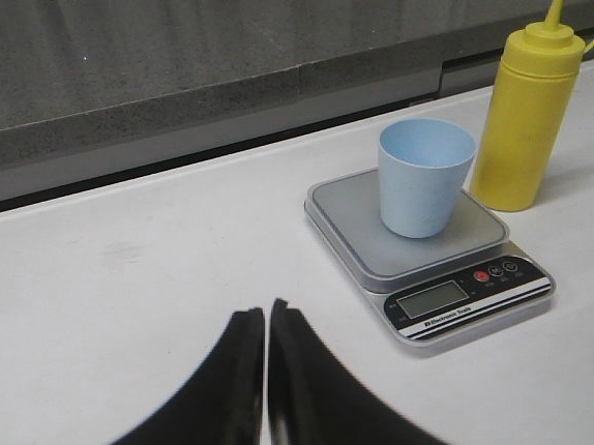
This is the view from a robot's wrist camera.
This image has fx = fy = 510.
Shifting my gaze from the cup to the bottle at (527, 114) in this shot, do my eyes move left or right?
Answer:
right
Would pushing the bottle at (527, 114) to the right, as seen from the camera, move it toward the cup?
Answer:
no
Could the gripper sweep through the whole right half of the photo and hit the part of the scale at (429, 249)?
Answer:
yes
